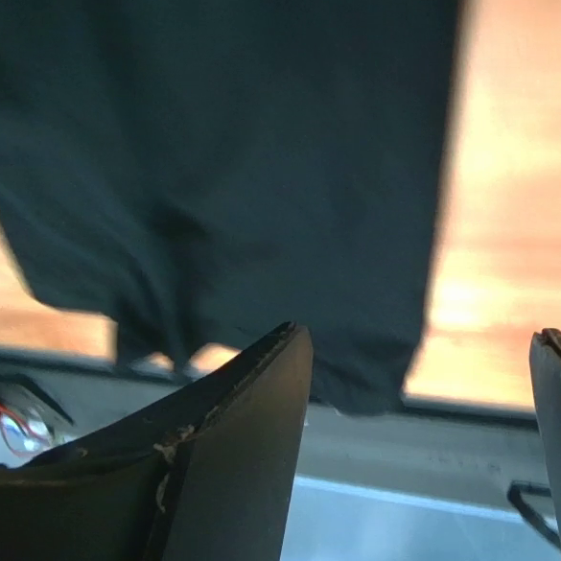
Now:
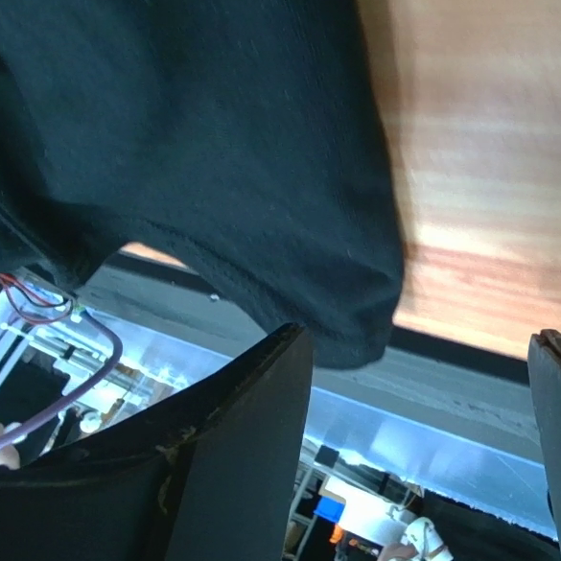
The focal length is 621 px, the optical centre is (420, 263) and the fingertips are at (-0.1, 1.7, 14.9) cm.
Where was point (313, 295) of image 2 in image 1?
[360, 362]
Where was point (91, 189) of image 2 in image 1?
[222, 304]
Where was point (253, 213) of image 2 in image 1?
[327, 308]
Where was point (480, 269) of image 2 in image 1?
[467, 335]
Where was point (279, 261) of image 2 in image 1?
[338, 343]
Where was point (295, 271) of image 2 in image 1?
[349, 348]
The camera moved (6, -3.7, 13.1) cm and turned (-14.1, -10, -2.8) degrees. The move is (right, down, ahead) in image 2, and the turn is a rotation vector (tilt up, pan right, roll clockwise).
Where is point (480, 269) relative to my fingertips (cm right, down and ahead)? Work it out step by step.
Same point in image 1: (467, 335)
Lens distortion: small
With the camera's turn undone = (467, 335) rotated by (14.1, 10, 2.8) degrees = (579, 186)
Parallax in x = 579 - 480 = 99 px
Pixels from centre = 579 - 420 = 159 px
Depth = (focal length * move right - pixels from centre * move ahead) / parallax = (621 * 6 - 159 * 13.1) / 99 = (3726 - 2082.9) / 99 = 1643.1 / 99 = 16.6 cm
Right of the camera = (x - centre x) * depth / focal length = (480 - 420) * 16.6 / 621 = 1.6 cm
Down from the camera = (y - centre y) * depth / focal length = (269 - 263) * 16.6 / 621 = 0.2 cm
From the fingertips = (right, down, depth) - fingertips = (1.6, 0.2, 16.6) - (-0.1, 1.7, 14.9) = (1.7, -1.5, 1.7) cm
Between the fingers? no
